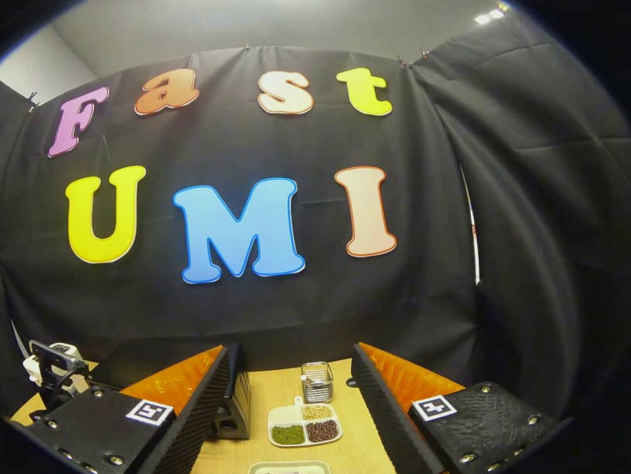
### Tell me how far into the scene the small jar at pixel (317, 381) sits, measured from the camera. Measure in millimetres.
504

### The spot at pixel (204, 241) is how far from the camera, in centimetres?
62.3

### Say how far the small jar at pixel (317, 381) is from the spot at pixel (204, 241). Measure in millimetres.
510

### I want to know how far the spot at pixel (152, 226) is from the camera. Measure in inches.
22.9

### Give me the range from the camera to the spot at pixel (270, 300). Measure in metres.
0.664

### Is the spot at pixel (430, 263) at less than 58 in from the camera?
Yes

